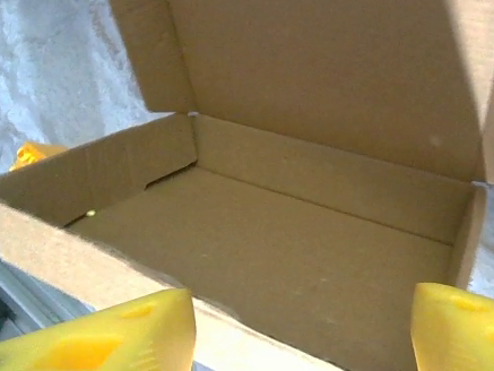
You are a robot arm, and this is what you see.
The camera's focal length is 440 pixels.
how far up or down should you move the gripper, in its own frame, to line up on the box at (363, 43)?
Up: 2.2 centimeters.
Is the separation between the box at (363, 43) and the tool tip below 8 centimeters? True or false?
False.
